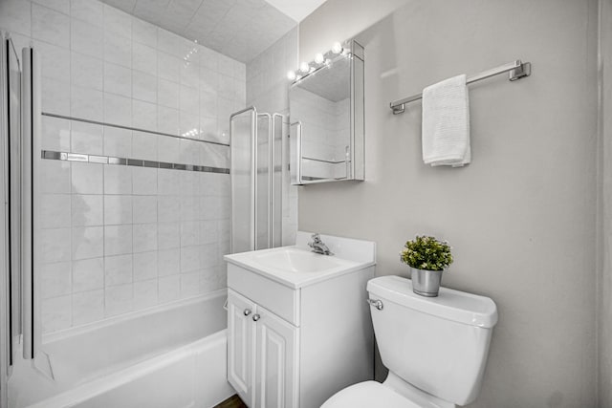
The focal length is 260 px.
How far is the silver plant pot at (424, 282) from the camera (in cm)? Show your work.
Endpoints: (411, 282), (441, 282)
True span ≈ 11.2 cm
Apparent span = 441 - 411 = 30 px
Depth = focal length · true span / apparent span = 260 · 11.2 / 30 = 97.1 cm
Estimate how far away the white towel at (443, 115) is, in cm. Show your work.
Endpoints: (451, 77), (454, 167)
True span ≈ 35.7 cm
Apparent span = √((454 - 451)² + (167 - 77)²) = 90 px
Depth = focal length · true span / apparent span = 260 · 35.7 / 90 = 103.1 cm
